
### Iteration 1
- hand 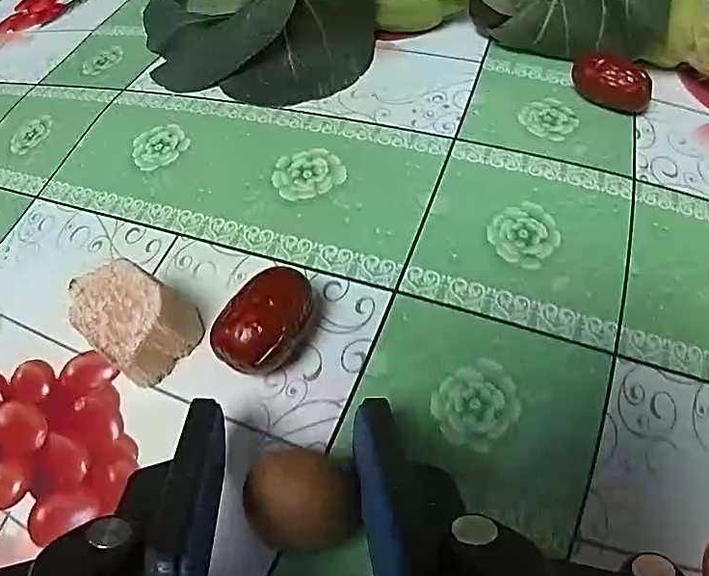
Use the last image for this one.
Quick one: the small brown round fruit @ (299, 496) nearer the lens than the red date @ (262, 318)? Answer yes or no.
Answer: Yes
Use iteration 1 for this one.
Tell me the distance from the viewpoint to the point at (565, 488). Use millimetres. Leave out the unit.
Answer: 120

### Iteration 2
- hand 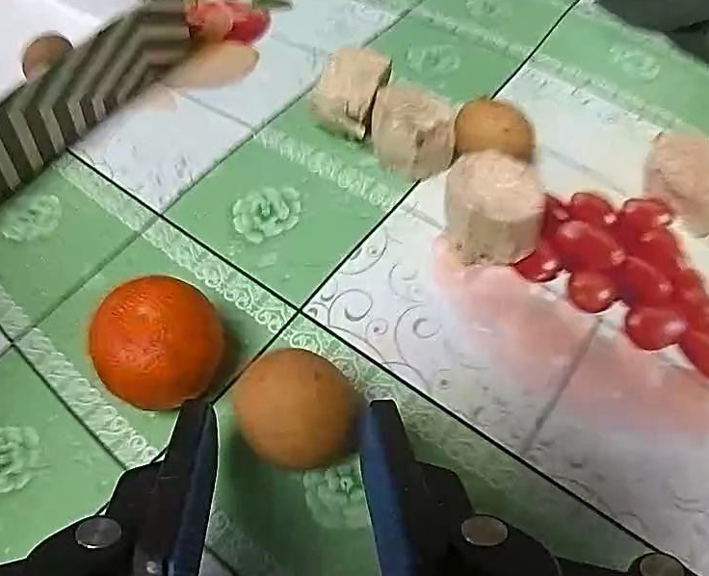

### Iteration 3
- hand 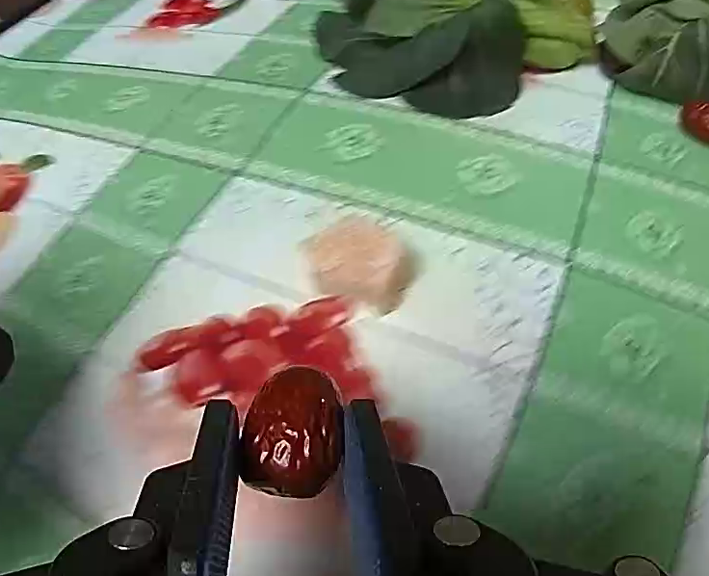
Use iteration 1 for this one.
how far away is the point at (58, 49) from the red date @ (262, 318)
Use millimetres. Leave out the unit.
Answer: 223
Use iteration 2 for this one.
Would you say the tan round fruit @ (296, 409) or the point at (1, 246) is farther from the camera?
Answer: point at (1, 246)

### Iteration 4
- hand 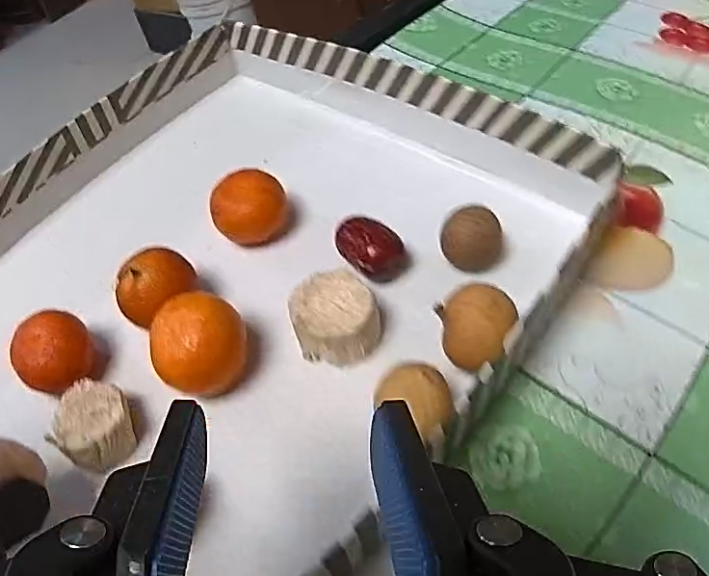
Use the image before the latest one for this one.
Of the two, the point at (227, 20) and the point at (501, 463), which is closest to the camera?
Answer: point at (501, 463)
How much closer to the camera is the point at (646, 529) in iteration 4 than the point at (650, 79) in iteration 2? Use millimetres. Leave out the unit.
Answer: 64
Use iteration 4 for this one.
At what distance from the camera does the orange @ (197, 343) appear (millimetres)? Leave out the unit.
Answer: 182
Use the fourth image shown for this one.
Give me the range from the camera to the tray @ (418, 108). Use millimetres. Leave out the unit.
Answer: 249
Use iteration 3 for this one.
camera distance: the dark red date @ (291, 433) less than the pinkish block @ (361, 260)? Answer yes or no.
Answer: Yes
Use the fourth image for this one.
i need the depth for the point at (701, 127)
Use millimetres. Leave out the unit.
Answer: 255
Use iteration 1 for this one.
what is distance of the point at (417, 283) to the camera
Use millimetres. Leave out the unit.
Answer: 154
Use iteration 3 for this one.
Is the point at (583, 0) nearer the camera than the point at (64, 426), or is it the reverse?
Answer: point at (64, 426)
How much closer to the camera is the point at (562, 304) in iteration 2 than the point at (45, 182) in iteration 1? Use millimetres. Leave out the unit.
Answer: 42
